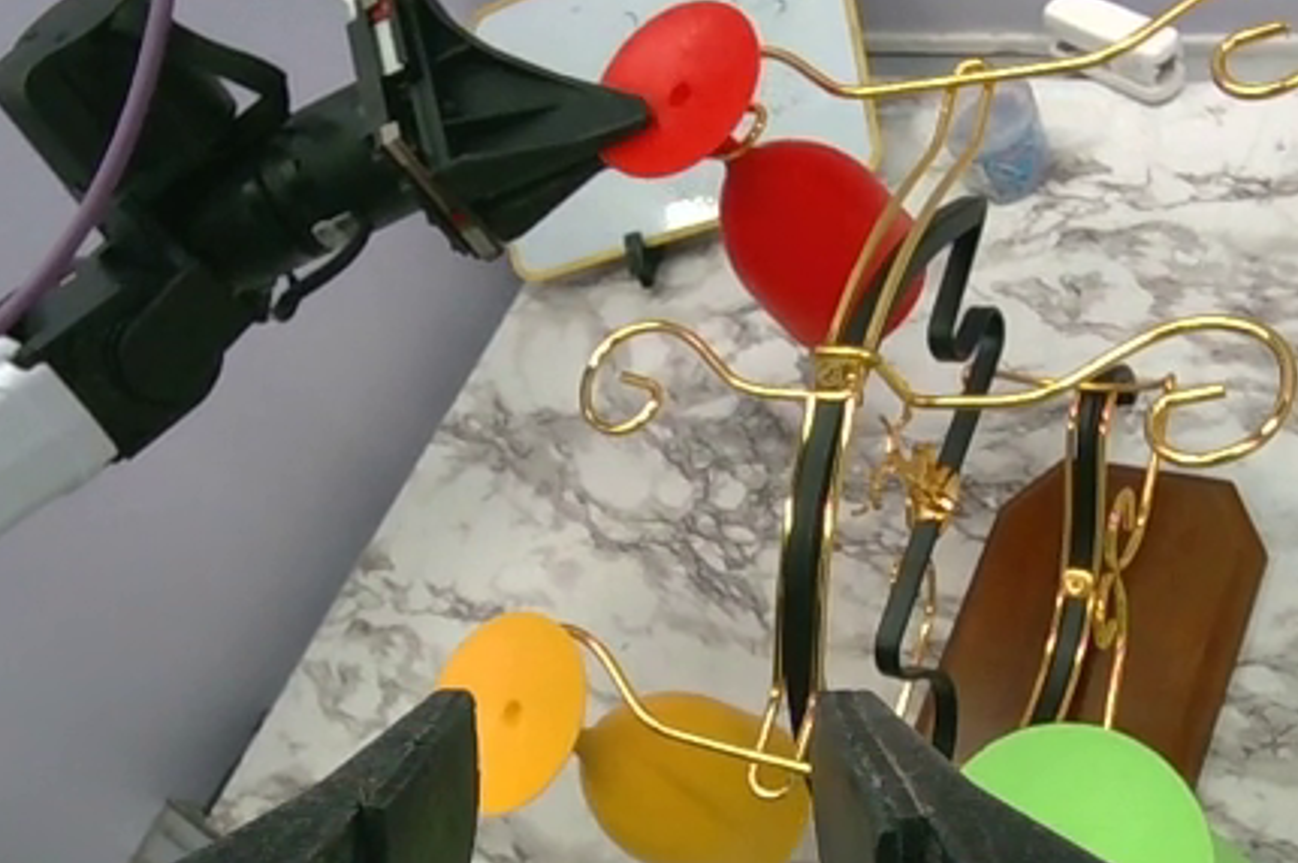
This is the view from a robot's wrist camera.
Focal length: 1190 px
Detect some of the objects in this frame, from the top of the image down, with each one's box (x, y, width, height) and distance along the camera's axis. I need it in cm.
- clear plastic cup: [948, 81, 102, 124]; 72.5 cm
- brown wooden board: [942, 465, 326, 320]; 57.4 cm
- orange round object: [435, 613, 154, 202]; 43.4 cm

